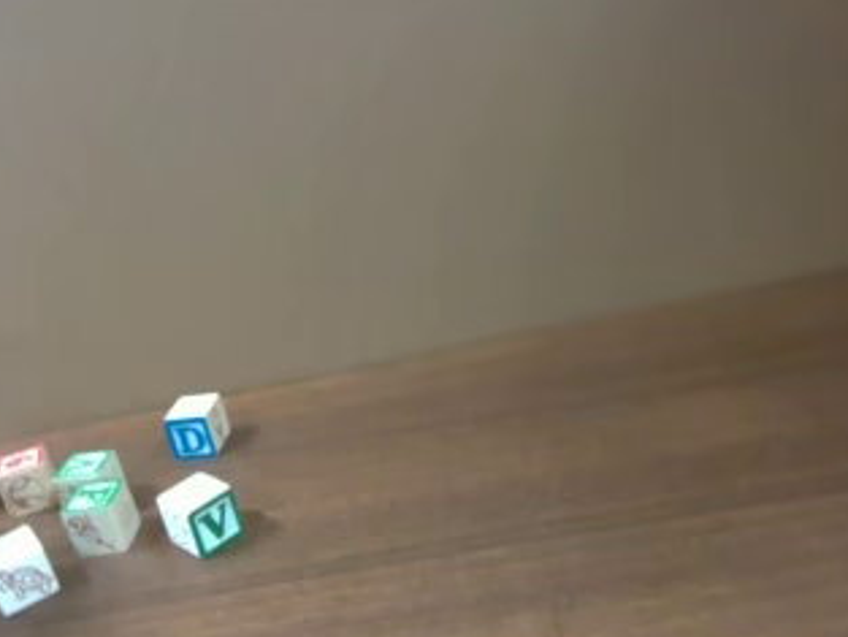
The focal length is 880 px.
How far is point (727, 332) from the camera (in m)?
0.557
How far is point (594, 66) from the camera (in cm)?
55.2
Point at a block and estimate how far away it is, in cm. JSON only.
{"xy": [201, 508], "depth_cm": 44.6}
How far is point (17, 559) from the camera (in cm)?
43.5
